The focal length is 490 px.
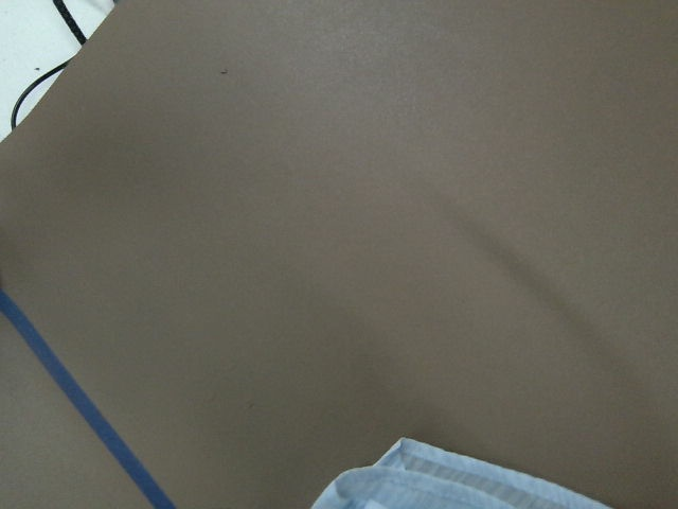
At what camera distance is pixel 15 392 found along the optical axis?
0.926 ft

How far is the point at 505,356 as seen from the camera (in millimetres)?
225

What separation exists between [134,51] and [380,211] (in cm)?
16.9

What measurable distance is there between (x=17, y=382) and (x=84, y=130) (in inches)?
5.91

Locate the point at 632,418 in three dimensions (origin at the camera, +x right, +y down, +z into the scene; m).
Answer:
(0.126, 0.071, 0.211)

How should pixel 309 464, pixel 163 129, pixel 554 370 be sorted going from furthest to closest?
pixel 163 129
pixel 309 464
pixel 554 370

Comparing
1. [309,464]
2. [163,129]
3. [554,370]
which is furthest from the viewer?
[163,129]

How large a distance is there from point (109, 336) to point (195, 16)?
0.182 metres

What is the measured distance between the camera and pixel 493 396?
0.225m

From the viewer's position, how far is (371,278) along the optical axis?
24.0cm

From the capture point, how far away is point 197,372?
25.7cm

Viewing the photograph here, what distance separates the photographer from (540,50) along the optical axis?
0.750 feet

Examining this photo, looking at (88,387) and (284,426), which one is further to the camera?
(88,387)

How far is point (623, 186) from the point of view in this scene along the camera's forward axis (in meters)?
0.215

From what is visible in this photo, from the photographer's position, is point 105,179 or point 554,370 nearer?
point 554,370

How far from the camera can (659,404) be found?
20.9 centimetres

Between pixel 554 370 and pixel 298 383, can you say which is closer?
pixel 554 370

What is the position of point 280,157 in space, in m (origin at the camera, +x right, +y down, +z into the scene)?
(-0.031, -0.050, 0.254)

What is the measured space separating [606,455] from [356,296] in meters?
0.130

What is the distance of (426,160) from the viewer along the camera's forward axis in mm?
238

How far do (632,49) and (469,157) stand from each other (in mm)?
85

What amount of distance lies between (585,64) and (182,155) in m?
0.205

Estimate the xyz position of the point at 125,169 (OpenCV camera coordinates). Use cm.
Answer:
(-12.0, -4.7, 27.3)
